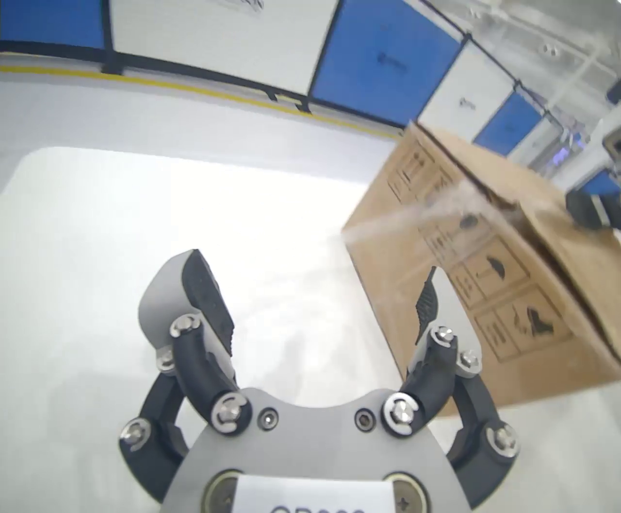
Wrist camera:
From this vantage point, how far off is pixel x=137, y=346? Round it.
Roughly 17 centimetres.
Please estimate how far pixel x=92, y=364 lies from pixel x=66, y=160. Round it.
Roughly 23 centimetres.
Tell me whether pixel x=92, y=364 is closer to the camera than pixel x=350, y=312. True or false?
True.
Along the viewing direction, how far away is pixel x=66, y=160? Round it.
Roughly 23 centimetres.
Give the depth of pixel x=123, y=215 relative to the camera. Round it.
Roughly 22 centimetres.
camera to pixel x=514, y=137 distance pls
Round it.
Roughly 384 centimetres.
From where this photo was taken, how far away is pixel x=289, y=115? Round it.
Roughly 197 centimetres.
